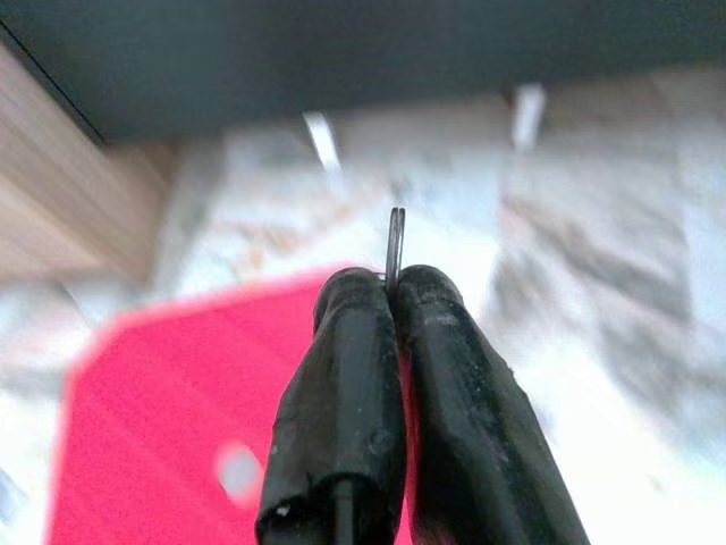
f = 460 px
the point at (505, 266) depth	32.9in
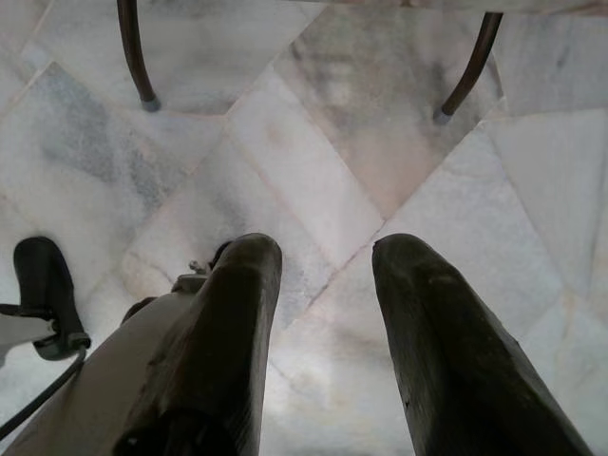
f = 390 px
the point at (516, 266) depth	26.9in
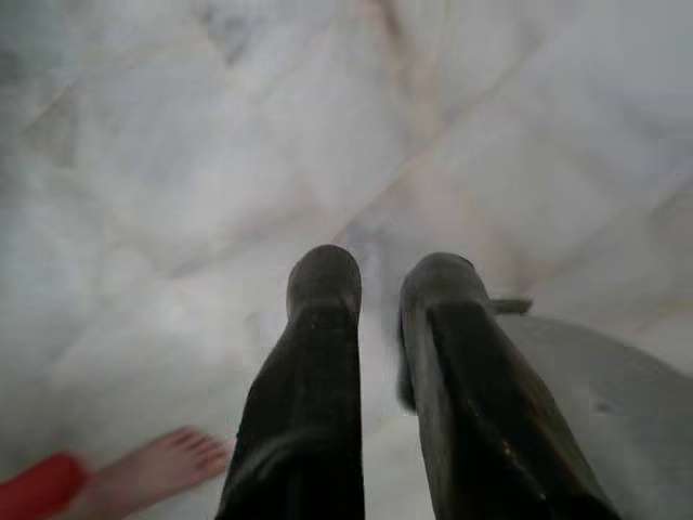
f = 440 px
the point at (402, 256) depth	25.8in
